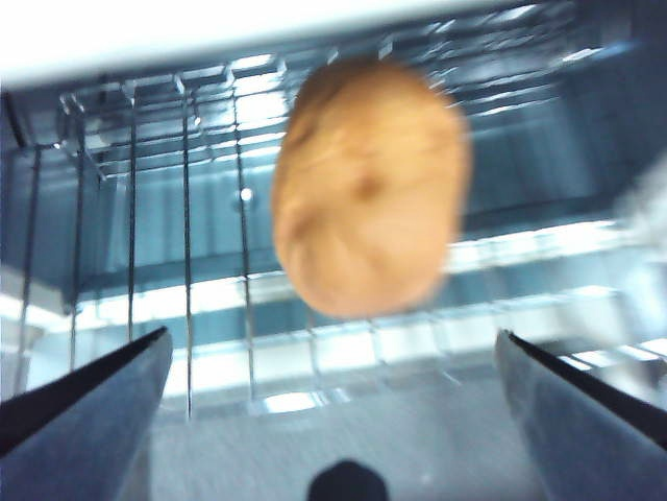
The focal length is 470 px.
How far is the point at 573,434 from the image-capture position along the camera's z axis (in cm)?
7.5

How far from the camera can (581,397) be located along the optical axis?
74 mm

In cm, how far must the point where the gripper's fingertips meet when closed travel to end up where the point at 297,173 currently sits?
5.0

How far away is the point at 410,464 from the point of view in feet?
0.727

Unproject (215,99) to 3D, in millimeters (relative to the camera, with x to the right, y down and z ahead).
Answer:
(-66, -78, 247)

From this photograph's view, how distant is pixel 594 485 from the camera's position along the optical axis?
5.4 centimetres

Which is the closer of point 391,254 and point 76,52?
point 76,52

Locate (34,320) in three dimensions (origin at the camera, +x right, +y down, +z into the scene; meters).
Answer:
(-0.130, 0.030, 0.200)

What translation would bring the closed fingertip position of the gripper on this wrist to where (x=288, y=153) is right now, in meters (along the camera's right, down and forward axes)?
(-0.016, -0.055, 0.012)

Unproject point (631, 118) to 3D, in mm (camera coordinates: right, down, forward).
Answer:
(126, -57, 205)

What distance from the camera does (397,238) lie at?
13.0 centimetres

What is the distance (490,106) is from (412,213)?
153 mm

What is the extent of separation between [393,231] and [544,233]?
122 mm

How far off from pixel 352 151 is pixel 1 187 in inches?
5.82

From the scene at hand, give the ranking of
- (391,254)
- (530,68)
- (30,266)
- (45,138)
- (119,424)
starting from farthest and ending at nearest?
(530,68) > (45,138) > (30,266) > (391,254) > (119,424)

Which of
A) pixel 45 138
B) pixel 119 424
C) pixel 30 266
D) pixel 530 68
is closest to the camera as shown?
pixel 119 424

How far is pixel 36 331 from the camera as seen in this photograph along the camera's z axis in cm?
20.9

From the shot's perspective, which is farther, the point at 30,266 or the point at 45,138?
the point at 45,138

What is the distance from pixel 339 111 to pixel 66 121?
166 mm

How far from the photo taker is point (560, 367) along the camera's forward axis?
82mm

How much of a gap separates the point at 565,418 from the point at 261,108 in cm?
21.6

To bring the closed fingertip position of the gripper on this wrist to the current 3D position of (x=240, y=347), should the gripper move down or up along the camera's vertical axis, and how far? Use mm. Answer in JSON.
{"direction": "down", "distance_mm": 22}

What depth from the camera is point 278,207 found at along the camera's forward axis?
0.145m

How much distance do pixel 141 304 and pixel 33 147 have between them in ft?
0.279

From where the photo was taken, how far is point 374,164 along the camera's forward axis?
0.429 feet

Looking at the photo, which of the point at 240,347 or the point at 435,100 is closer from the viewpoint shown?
the point at 435,100

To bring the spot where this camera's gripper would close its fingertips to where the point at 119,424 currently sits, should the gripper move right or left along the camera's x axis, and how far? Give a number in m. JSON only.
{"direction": "left", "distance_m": 0.037}
